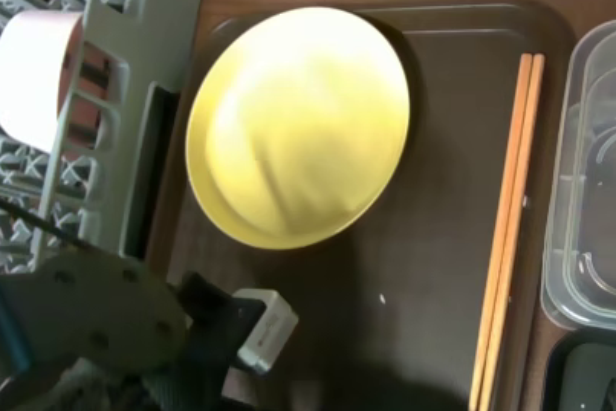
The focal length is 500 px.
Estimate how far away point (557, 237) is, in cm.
29.9
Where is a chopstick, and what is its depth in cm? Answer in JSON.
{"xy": [514, 211], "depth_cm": 31.1}
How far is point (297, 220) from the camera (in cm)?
37.1
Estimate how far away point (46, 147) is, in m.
0.367
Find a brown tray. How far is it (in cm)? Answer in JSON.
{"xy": [372, 368], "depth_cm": 33.4}
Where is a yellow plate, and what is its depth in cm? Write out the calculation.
Location: (297, 127)
Endpoints: (242, 240), (354, 16)
Size in the image = sqrt((354 - 242)^2 + (240 - 16)^2) = 250 px
Physical size ≈ 18.4 cm
Distance from the camera = focal length * physical size / size in the image = 500 * 18.4 / 250 = 36.8 cm
